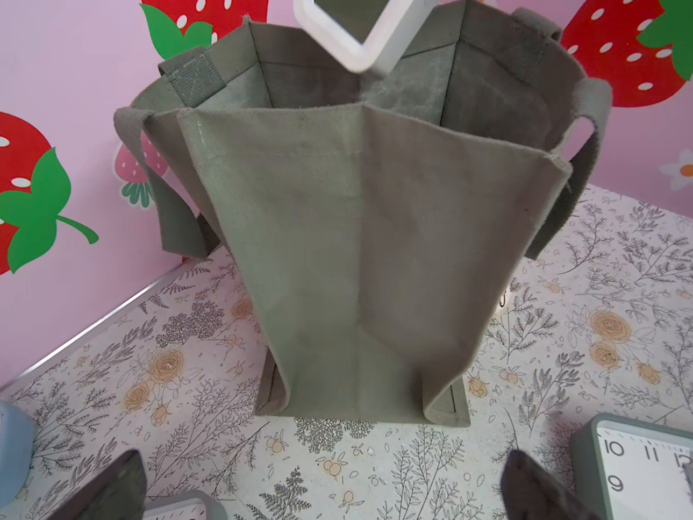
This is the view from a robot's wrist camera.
Input: Horizontally in the image, which side of the gripper is the fabric at 378,196 on?
Output: right
Input: Moving the gripper 3 inches ahead, are its fingertips left short of the fabric at 378,196?
Output: yes
